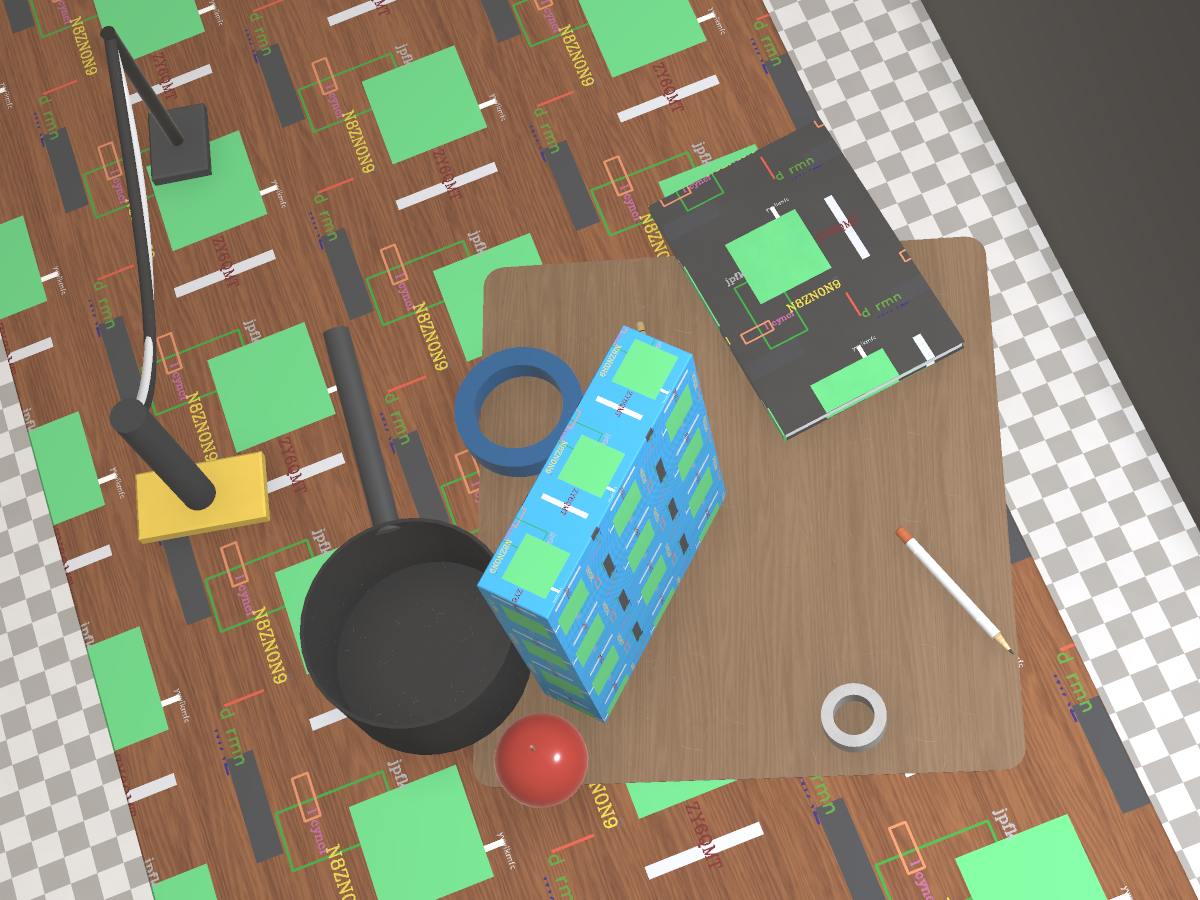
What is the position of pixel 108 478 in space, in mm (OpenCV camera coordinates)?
(-425, 25, 1786)

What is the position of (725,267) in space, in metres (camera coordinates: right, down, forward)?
(0.107, -0.156, 1.762)

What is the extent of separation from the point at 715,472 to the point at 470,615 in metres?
0.235

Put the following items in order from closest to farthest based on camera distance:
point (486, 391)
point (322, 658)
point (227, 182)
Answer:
point (322, 658) < point (486, 391) < point (227, 182)

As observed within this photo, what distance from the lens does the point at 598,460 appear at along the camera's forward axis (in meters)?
1.421

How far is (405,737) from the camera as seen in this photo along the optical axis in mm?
1593

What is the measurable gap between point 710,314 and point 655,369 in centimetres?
32.5

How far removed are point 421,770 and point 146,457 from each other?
0.331m

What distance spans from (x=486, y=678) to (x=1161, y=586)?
0.921 meters

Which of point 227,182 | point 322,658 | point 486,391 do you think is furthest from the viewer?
point 227,182

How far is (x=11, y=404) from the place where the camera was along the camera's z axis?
2.546 m

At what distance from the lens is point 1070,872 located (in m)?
1.548

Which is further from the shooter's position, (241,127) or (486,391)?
(241,127)

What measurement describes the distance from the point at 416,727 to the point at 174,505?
0.333 metres

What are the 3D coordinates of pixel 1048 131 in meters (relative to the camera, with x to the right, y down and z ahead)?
(0.487, -0.346, 2.245)

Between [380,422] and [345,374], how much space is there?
0.119 m

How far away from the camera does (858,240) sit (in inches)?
69.03

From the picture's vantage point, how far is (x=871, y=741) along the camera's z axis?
158.6cm

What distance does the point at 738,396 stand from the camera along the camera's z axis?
1.730 metres

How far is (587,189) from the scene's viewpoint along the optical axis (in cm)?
182.5

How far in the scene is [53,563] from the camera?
2.457m

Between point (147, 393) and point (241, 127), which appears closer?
point (147, 393)

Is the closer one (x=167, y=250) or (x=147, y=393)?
(x=147, y=393)
